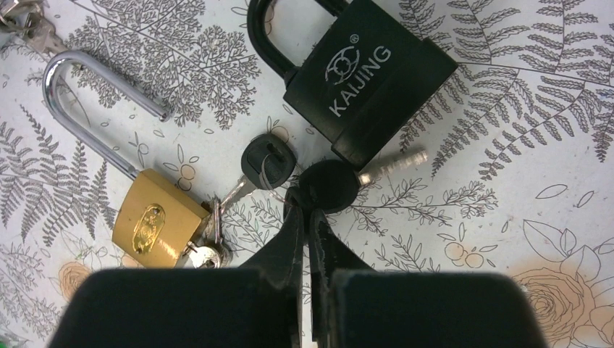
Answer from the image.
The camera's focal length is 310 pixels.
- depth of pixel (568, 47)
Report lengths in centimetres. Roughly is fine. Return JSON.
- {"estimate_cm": 12}
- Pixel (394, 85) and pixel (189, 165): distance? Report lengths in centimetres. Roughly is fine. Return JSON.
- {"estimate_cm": 12}
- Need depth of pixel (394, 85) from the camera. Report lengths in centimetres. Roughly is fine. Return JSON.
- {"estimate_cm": 12}
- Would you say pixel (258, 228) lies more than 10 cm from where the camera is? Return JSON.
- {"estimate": true}
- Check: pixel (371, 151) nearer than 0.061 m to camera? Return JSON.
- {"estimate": false}
